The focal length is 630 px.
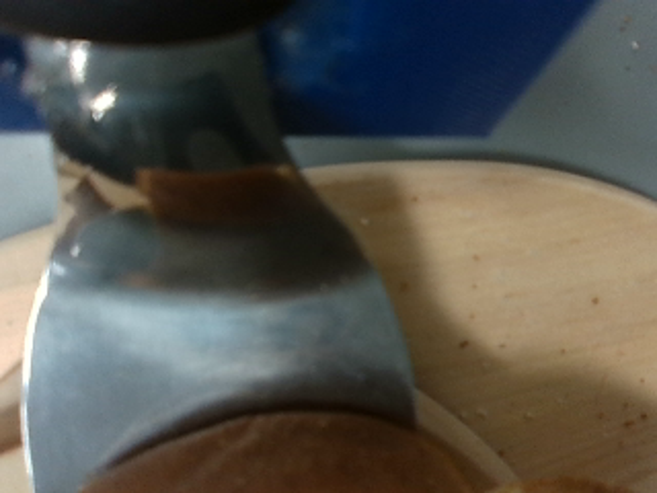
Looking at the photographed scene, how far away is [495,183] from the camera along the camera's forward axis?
0.098m

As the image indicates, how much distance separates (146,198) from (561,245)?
6.5 cm

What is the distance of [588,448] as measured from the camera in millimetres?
113

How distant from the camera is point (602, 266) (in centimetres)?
10.3

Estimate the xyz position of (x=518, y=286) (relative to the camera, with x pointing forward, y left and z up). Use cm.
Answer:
(10.3, -2.9, -0.7)

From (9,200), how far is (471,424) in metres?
0.088

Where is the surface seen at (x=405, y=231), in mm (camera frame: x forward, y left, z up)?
(99, -11, 2)

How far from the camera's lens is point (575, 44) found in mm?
111

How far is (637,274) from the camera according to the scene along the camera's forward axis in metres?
0.104

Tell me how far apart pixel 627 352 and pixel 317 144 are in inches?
2.53

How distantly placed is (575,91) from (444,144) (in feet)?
0.083

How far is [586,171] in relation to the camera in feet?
0.386

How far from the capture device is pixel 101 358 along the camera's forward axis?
0.248 ft

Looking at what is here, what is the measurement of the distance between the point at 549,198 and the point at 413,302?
2.7cm

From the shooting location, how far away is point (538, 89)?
0.370ft

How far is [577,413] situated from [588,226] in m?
0.034

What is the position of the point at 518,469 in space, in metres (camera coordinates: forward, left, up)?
(0.112, -0.032, -0.040)

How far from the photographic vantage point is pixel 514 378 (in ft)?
0.352
